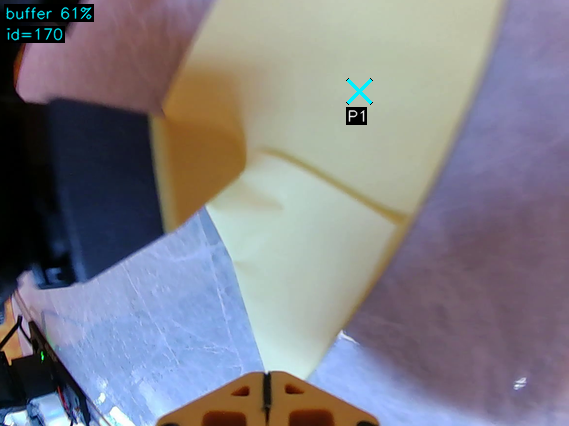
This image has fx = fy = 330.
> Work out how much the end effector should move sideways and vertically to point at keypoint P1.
Just 30 millimeters to the right and 74 millimeters up.
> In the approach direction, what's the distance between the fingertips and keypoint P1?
50 millimeters or so.
